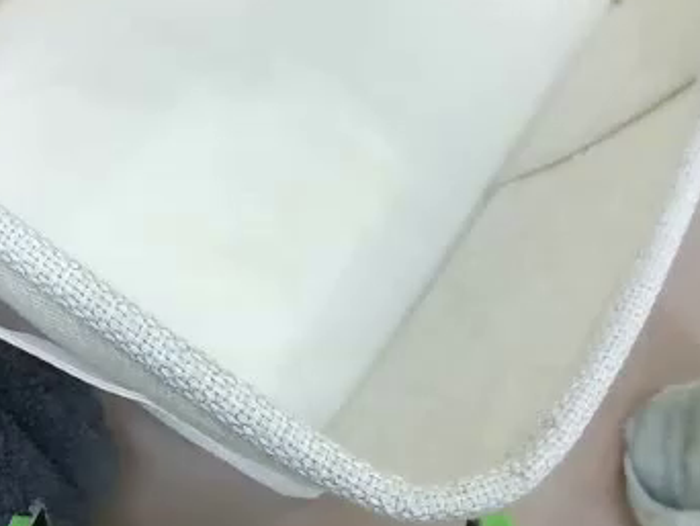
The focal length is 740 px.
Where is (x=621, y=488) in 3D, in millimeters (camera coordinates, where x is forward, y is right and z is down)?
(281, 113, 89)

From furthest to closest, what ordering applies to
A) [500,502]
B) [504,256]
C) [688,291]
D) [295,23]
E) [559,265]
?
[688,291]
[295,23]
[504,256]
[559,265]
[500,502]

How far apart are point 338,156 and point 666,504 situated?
180 millimetres

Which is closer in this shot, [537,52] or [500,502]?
[500,502]

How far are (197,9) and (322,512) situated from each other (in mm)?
197

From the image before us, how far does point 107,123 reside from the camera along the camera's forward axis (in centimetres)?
25.7

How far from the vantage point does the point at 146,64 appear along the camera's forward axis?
26.7 cm

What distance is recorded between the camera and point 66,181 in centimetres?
24.7

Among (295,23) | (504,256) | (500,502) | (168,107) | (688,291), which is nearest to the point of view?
(500,502)

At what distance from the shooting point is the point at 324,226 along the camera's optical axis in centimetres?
26.8

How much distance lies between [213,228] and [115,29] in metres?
0.089

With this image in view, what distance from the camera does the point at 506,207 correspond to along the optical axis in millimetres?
258

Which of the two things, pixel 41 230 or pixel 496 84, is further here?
pixel 496 84

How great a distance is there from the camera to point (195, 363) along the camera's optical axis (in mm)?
112

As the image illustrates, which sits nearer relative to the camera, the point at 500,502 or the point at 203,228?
the point at 500,502

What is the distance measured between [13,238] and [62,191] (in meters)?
0.146

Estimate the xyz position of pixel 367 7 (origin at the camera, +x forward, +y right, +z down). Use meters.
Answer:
(0.298, 0.009, -0.107)

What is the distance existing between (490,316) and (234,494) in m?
0.111

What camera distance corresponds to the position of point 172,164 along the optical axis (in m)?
0.259

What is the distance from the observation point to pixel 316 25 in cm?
28.9

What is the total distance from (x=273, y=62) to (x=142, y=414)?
0.142m

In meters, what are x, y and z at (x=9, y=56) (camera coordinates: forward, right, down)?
(0.252, -0.126, -0.081)

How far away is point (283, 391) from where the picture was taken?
0.816 feet
